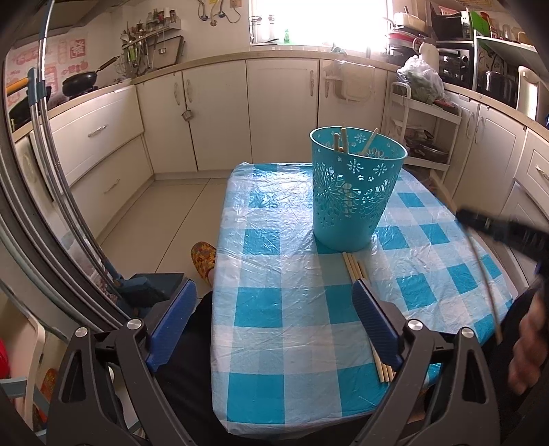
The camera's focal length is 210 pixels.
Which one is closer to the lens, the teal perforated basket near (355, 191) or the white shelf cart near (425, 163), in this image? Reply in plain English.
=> From the camera's viewpoint, the closer of the teal perforated basket near (355, 191) and the white shelf cart near (425, 163) is the teal perforated basket.
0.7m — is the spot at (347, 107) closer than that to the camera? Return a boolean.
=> false
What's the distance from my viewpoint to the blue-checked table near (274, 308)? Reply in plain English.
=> The depth of the blue-checked table near (274, 308) is 0.240m.
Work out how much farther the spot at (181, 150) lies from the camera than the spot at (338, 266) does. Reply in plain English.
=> Along the optical axis, the spot at (181, 150) is offset behind the spot at (338, 266) by 0.923m.
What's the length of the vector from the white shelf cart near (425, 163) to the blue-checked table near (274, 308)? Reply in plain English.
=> Measured in 3D, the distance from the white shelf cart near (425, 163) to the blue-checked table near (274, 308) is 1.049m.
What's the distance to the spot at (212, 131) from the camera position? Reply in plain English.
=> The distance from the camera to the spot at (212, 131) is 1.127m.
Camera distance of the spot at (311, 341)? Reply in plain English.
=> In camera coordinates, the spot at (311, 341) has a depth of 0.206m.
